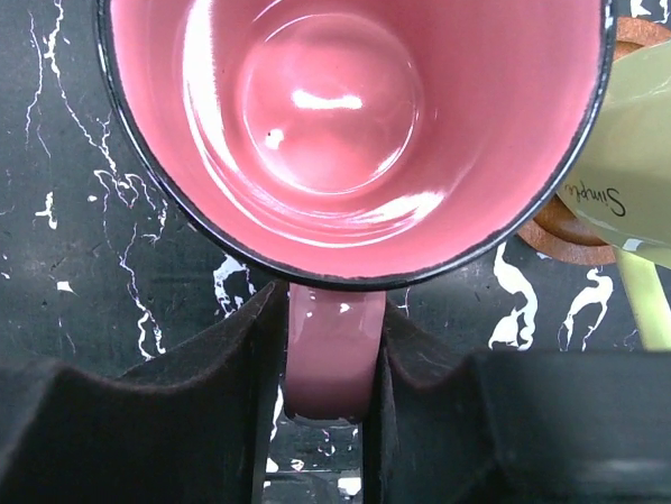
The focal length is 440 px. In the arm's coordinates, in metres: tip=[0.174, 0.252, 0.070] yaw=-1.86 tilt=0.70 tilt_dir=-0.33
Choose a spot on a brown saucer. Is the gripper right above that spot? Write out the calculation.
Brown saucer: pixel (555, 234)
Spot straight below the gripper: (319, 288)
Error right in the image ≈ 0.110 m
Error up in the image ≈ 0.010 m
Image right, in the arm's axes = (cos(yaw), sin(yaw)) = (cos(-1.86), sin(-1.86)) = (-0.285, -0.958)
Image up, in the arm's axes = (-sin(yaw), cos(yaw)) = (0.958, -0.285)
Move = error right × image right + error up × image up = 0.110 × (-0.285, -0.958) + 0.010 × (0.958, -0.285) = (-0.022, -0.108) m
Target = tip + move = (0.174, 0.252) + (-0.022, -0.108) = (0.152, 0.144) m
Length of the move = √((-0.022)² + (-0.108)²) = 0.110 m
Lined up (within 0.02 m)? 0.110 ≥ 0.02, so no
